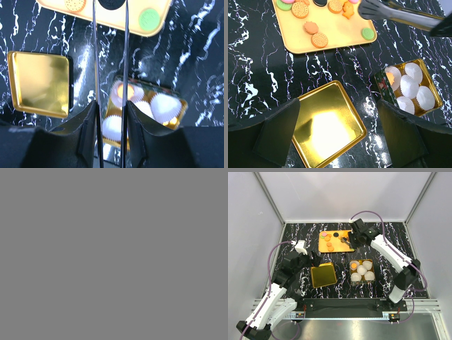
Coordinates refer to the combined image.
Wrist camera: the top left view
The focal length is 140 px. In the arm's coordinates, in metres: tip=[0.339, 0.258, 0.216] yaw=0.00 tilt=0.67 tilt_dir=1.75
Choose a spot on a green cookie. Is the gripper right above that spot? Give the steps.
Green cookie: pixel (148, 19)
Where the gripper would land: (123, 78)
Error right in the picture ≈ 0.054 m
Error up in the picture ≈ 0.129 m
Picture right, in the arm's axes = (cos(yaw), sin(yaw)) = (cos(0.00), sin(0.00)) = (1.000, 0.000)
Picture up, in the arm's axes = (-sin(yaw), cos(yaw)) = (0.000, 1.000)
Move = error right * picture right + error up * picture up = 0.054 * (1.000, 0.000) + 0.129 * (0.000, 1.000) = (0.054, 0.129) m
Goal = tip + move = (0.339, 0.258) + (0.054, 0.129) = (0.393, 0.387) m
Length of the move = sqrt(0.054^2 + 0.129^2) = 0.140 m
Lined up (within 0.02 m)? 0.140 >= 0.02, so no
